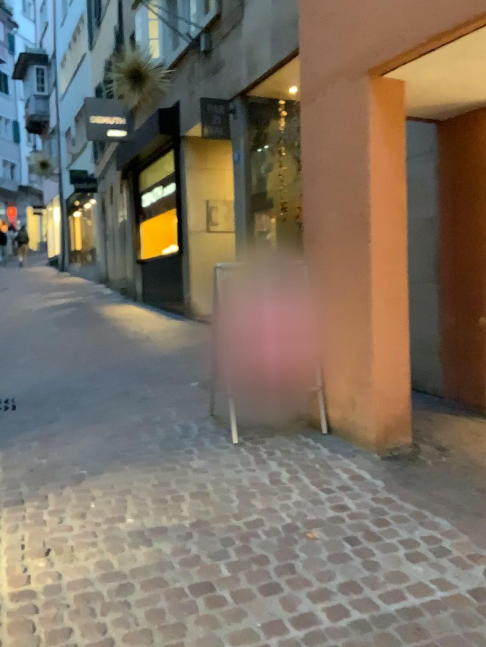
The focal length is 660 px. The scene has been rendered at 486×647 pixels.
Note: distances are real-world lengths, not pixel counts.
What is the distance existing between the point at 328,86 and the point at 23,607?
328 centimetres

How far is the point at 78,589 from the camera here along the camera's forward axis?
248 centimetres

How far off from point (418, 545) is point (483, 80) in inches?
106

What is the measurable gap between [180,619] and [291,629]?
379 mm

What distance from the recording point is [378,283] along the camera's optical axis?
3923 millimetres

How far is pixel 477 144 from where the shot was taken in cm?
463

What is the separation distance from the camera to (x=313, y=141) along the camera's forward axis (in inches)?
168

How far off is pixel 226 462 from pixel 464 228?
7.97ft

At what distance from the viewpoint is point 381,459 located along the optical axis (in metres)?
3.79

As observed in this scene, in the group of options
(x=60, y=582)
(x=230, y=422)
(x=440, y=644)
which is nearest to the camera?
(x=440, y=644)

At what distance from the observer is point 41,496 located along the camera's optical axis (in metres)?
3.35

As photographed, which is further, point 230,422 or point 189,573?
point 230,422

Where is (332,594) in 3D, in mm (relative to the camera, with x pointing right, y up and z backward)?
(320, -979, -2411)

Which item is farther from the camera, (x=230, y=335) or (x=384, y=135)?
(x=230, y=335)

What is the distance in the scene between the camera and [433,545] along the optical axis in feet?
9.03

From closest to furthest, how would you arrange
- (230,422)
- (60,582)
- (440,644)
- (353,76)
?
(440,644) < (60,582) < (353,76) < (230,422)

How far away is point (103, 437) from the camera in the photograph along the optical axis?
13.9 ft

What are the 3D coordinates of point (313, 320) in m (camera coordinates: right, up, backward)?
(0.46, 0.02, -4.32)

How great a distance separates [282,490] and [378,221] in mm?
1650

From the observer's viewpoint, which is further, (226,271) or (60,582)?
(226,271)

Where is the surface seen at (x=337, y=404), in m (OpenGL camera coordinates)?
(0.59, -0.50, -4.15)

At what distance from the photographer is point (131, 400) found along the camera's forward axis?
16.4 ft

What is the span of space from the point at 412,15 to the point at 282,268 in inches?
67.5
